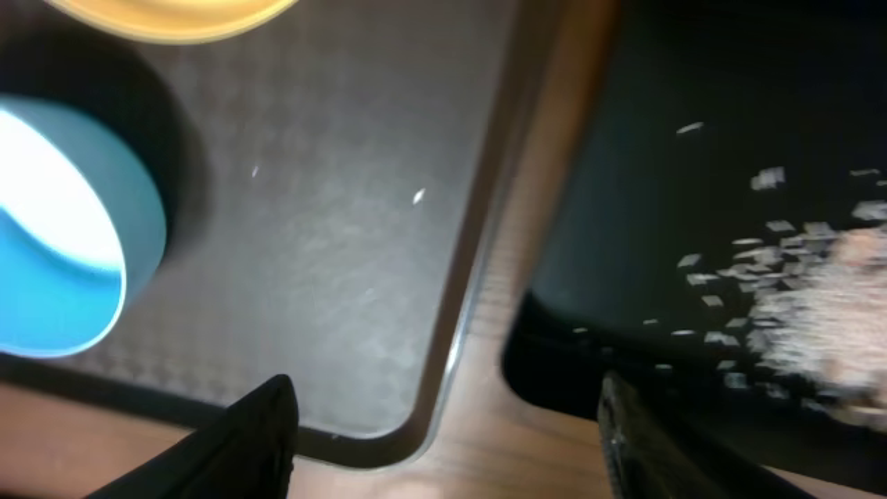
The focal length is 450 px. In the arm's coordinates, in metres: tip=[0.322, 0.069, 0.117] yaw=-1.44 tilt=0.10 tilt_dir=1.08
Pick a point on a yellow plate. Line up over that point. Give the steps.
Yellow plate: pixel (161, 21)
Where the gripper would land: (462, 223)
Offset right in the image ≈ -0.125 m
Offset up in the image ≈ 0.087 m
Image right, in the arm's axes = (cos(yaw), sin(yaw)) = (cos(-1.44), sin(-1.44)) = (0.130, -0.991)
Image up, in the arm's axes = (-sin(yaw), cos(yaw)) = (0.991, 0.130)
Move = offset right × image right + offset up × image up = -0.125 × (0.130, -0.991) + 0.087 × (0.991, 0.130) = (0.070, 0.135) m
Target = tip + move = (0.322, 0.069) + (0.070, 0.135) = (0.392, 0.204) m
Length of the move = √(0.070² + 0.135²) = 0.152 m
Lined up to begin with (within 0.02 m)? 0.152 ≥ 0.02, so no
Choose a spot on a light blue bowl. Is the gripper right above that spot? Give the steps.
Light blue bowl: pixel (81, 208)
Where the gripper would land: (462, 223)
Offset right in the image ≈ -0.197 m
Offset up in the image ≈ 0.002 m
Image right, in the arm's axes = (cos(yaw), sin(yaw)) = (cos(-1.44), sin(-1.44)) = (0.130, -0.991)
Image up, in the arm's axes = (-sin(yaw), cos(yaw)) = (0.991, 0.130)
Move = offset right × image right + offset up × image up = -0.197 × (0.130, -0.991) + 0.002 × (0.991, 0.130) = (-0.024, 0.195) m
Target = tip + move = (0.322, 0.069) + (-0.024, 0.195) = (0.298, 0.264) m
Length of the move = √((-0.024)² + 0.195²) = 0.196 m
Lined up (within 0.02 m)? 0.196 ≥ 0.02, so no
